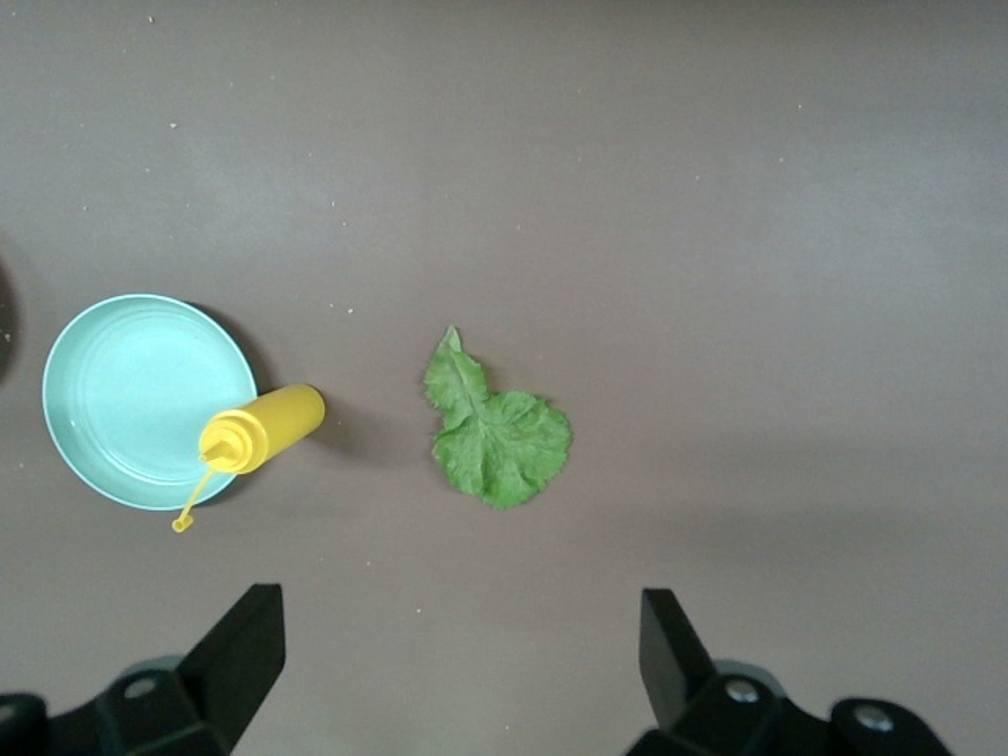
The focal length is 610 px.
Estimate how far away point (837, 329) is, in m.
0.54
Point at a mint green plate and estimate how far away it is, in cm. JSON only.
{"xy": [142, 369], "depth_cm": 56.3}
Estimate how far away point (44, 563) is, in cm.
60.0
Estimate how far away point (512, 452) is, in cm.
55.6
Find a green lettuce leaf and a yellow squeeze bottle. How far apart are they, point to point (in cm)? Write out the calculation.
Green lettuce leaf: pixel (501, 444), depth ≈ 55.5 cm
Yellow squeeze bottle: pixel (243, 437), depth ≈ 41.6 cm
Gap in the image plane ≈ 17.7 cm
Depth gap = 55.5 - 41.6 = 13.9 cm
Distance = √(gap in the image plane² + depth gap²) = √(17.7² + 13.9²) = 22.5 cm
